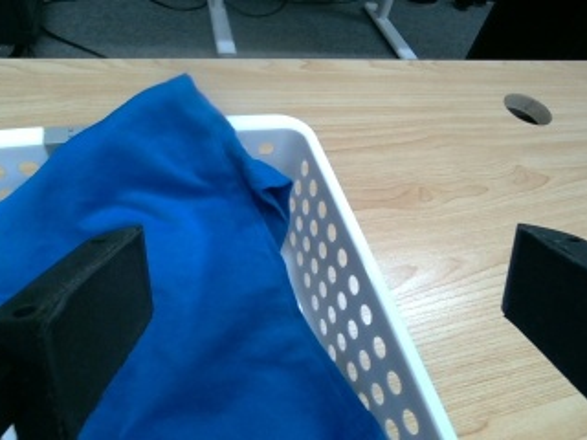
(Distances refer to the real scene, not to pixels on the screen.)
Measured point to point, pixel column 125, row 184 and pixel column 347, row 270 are 0.11 m apart.
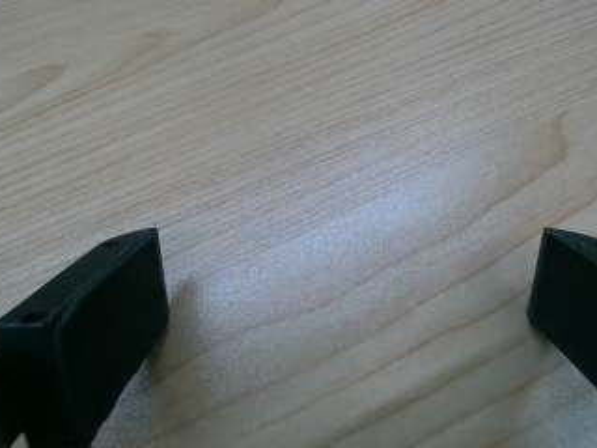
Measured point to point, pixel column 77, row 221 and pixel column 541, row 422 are 0.12 m apart.
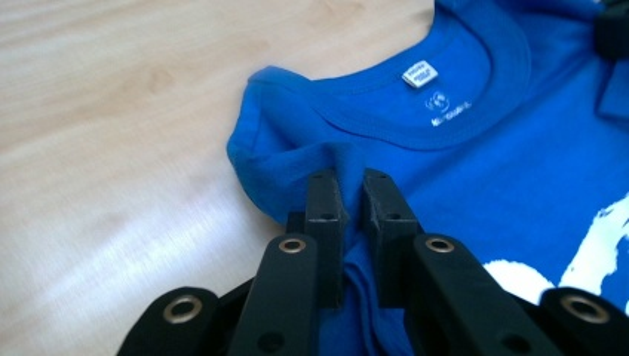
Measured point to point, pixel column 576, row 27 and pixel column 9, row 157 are 0.27 m apart.
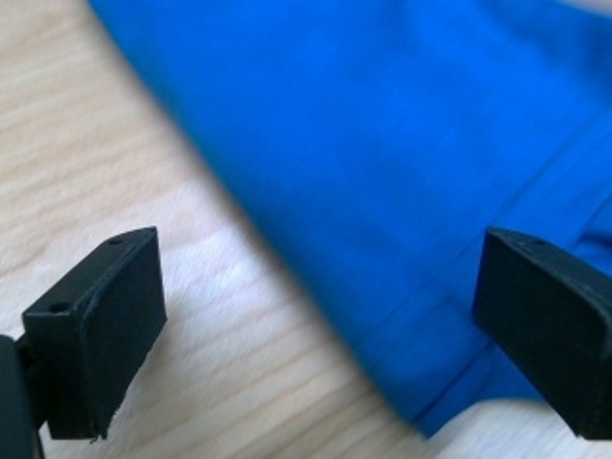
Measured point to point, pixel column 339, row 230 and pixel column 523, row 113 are 0.07 m apart.
